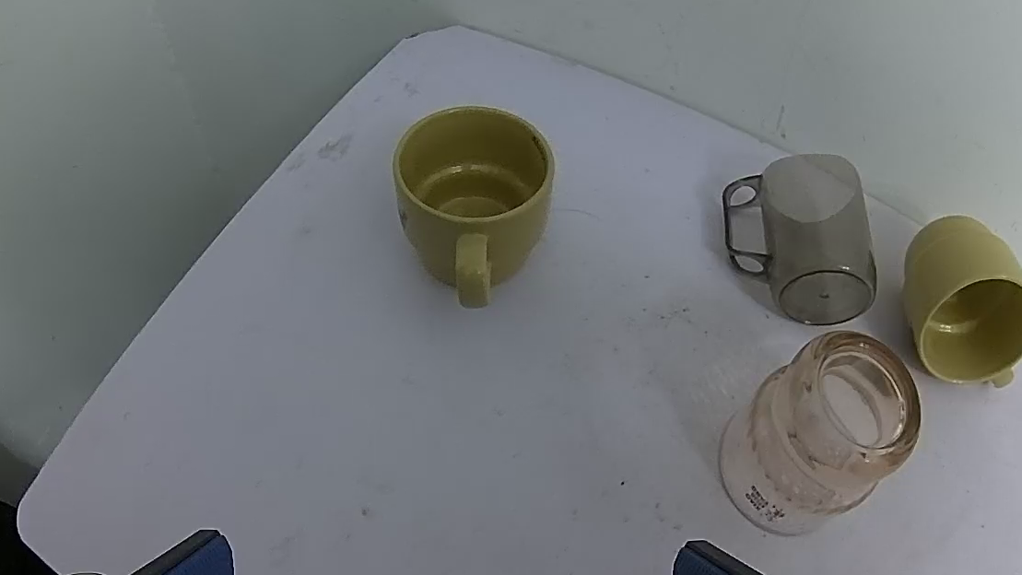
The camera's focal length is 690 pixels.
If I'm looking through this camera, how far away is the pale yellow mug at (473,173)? 42.2 cm
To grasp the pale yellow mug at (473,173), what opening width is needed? 10.3 cm
